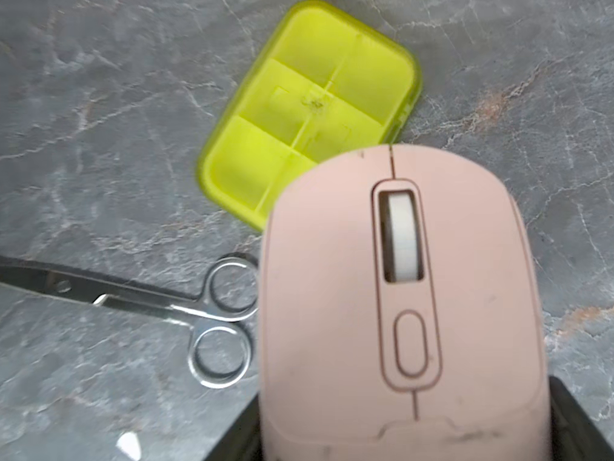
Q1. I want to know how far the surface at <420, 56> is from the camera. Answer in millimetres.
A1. 186

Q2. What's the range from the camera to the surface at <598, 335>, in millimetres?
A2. 167

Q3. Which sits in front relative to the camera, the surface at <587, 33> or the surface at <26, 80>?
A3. surface at <587, 33>

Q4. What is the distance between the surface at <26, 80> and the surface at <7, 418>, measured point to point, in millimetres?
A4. 146

